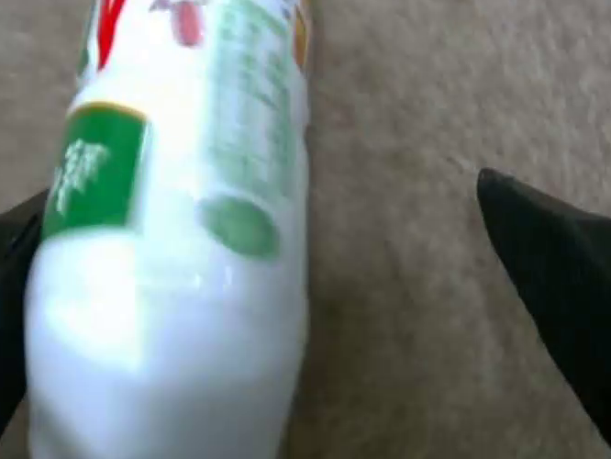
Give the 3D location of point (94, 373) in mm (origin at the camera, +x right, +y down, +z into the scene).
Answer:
(-35, 18, 70)

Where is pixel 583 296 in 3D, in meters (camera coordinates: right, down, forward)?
(0.052, 0.009, 0.092)

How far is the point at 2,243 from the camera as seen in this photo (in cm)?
8.3

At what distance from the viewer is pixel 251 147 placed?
0.289 ft

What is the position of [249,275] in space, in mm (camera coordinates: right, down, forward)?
(-10, 6, 82)

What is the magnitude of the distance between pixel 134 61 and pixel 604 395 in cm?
10.0

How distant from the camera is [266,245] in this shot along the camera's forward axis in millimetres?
85

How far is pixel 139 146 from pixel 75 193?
0.53 inches

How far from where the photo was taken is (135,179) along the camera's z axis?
7.5 cm

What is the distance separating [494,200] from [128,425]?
94mm

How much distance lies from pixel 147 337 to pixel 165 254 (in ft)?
0.036

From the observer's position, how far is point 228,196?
3.25 inches

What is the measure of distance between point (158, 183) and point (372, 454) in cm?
8.5

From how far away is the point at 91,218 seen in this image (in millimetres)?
74

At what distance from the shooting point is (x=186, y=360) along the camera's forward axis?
0.075 m

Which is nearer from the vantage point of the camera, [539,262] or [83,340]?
[83,340]

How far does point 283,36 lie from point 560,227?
0.215 ft

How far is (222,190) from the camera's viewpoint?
0.082 metres

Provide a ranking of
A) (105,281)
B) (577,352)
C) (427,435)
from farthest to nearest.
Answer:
(427,435) → (577,352) → (105,281)

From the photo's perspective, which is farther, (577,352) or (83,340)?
(577,352)

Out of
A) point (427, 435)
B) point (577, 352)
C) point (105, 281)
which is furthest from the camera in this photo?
point (427, 435)

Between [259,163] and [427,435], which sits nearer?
[259,163]

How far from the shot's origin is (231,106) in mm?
88
